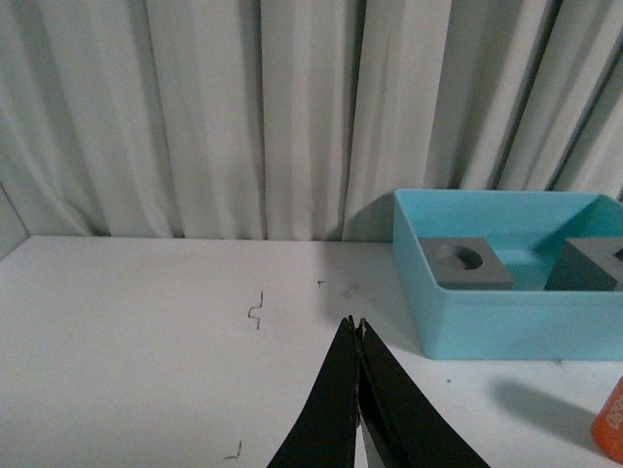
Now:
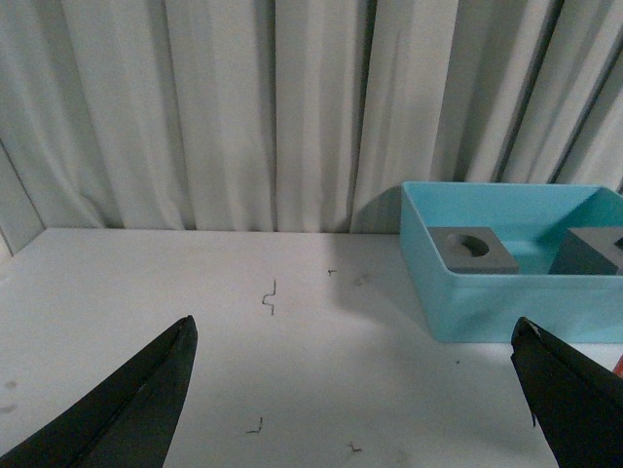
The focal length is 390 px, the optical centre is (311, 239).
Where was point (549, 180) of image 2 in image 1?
[548, 186]
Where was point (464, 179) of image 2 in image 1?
[459, 186]
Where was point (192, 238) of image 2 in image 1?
[178, 246]
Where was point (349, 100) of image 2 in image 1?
[339, 105]
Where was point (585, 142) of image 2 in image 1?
[585, 148]
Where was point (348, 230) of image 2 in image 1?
[339, 238]
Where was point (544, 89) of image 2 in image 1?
[542, 93]
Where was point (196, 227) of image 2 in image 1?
[184, 235]
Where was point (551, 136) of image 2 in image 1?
[549, 142]
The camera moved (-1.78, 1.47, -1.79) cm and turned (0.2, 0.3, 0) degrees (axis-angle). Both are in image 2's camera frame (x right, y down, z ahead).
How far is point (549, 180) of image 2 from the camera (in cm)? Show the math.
Same point in image 1: (548, 186)
Lens distortion: small
With the camera's turn undone = (548, 186) rotated by (-0.2, -0.3, 0) degrees = (545, 188)
Shift in y = 188 − 180 = 8 px, too small to triangulate
Depth ≈ 60.6 cm
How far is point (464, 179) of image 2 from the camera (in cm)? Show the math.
Same point in image 1: (459, 186)
Lens distortion: small
With the camera's turn undone = (459, 186) rotated by (-0.2, -0.3, 0) degrees = (457, 187)
Shift in y = 187 − 179 = 8 px, too small to triangulate
Depth ≈ 59.6 cm
